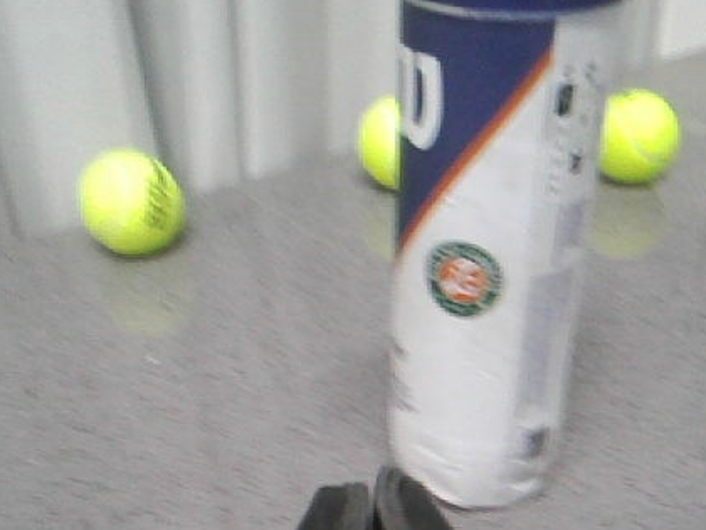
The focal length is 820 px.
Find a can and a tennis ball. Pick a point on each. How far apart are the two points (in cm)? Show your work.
Can: at (505, 59), depth ≈ 24.4 cm
Tennis ball: at (130, 197), depth ≈ 52.2 cm
Gap in the image plane ≈ 19.1 cm
Depth gap = 52.2 − 24.4 = 27.8 cm
Total distance = √(gap in the image plane² + depth gap²) = √(19.1² + 27.8²) = 33.7 cm
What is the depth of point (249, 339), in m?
0.472
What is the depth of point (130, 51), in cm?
57.2
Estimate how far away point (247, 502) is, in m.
0.362
